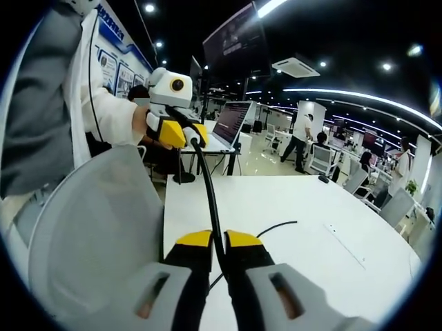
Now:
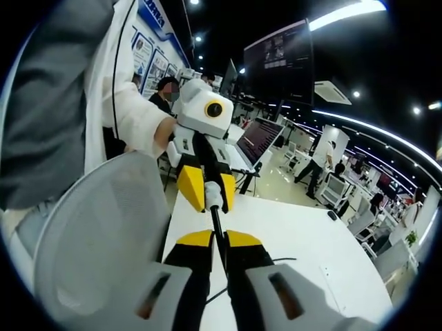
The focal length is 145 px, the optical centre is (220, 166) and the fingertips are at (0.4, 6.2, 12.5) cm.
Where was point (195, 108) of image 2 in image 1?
[162, 87]
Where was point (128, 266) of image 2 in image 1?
[127, 258]
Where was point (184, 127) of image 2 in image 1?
[156, 103]
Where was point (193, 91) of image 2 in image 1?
[158, 76]
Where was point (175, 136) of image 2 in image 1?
[150, 109]
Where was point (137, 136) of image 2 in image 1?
[117, 129]
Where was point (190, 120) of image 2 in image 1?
[160, 96]
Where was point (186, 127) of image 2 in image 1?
[157, 103]
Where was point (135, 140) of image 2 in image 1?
[116, 134]
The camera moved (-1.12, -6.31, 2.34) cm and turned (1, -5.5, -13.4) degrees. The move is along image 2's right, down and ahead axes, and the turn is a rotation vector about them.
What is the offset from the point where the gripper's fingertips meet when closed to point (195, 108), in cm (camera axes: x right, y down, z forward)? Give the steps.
Match in image 1: (162, 87)
Lens distortion: too large to triangulate
Depth by eye ≈ 18.6 cm
Right of the camera ≈ -3.4 cm
Down from the camera ≈ -7.9 cm
From the fingertips = (right, down, depth) − fingertips = (-3.4, -7.9, 18.6) − (0.4, 6.2, 12.5) = (-3.8, -14.1, 6.1) cm
Between the fingers? no
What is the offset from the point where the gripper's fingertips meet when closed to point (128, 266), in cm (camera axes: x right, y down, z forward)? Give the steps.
Match in image 1: (127, 258)
Lens distortion: too large to triangulate
Depth by eye ≈ 20.3 cm
Right of the camera ≈ -19.3 cm
Down from the camera ≈ 21.1 cm
From the fingertips = (right, down, depth) − fingertips = (-19.3, 21.1, 20.3) − (0.4, 6.2, 12.5) = (-19.7, 14.9, 7.8) cm
Between the fingers? no
